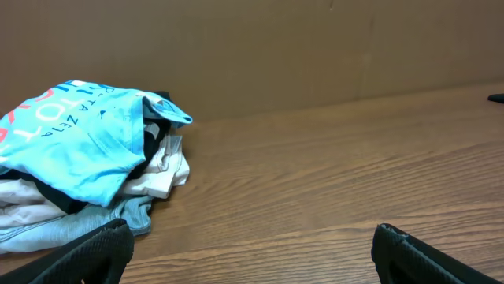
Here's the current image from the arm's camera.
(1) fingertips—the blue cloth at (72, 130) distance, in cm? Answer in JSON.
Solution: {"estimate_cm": 35.7}
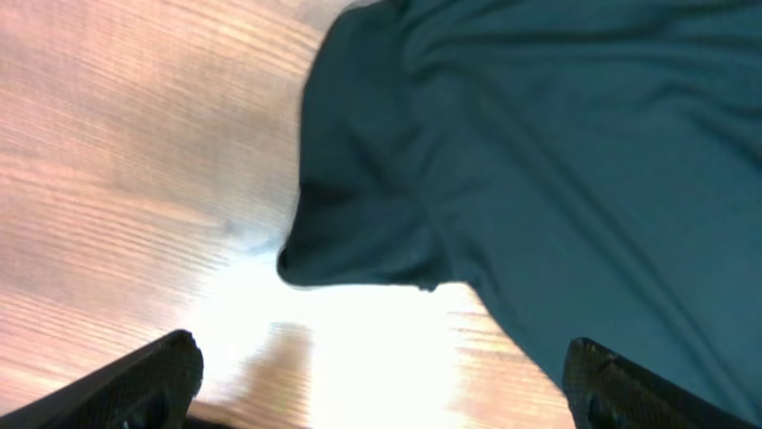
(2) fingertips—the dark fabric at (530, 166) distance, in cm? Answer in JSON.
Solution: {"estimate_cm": 25.6}
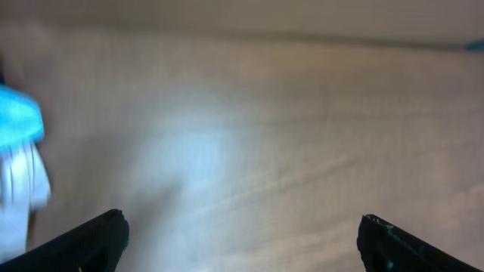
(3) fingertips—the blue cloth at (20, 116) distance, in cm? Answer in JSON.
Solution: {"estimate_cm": 28.0}
